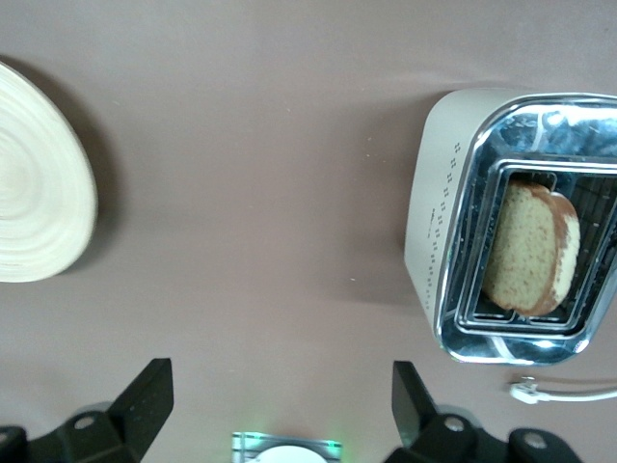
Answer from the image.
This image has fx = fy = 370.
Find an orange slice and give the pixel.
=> No orange slice visible.
What's the z-distance of point (55, 273) from the camera? Give it in cm.
=> 51
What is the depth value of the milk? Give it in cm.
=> No milk visible.
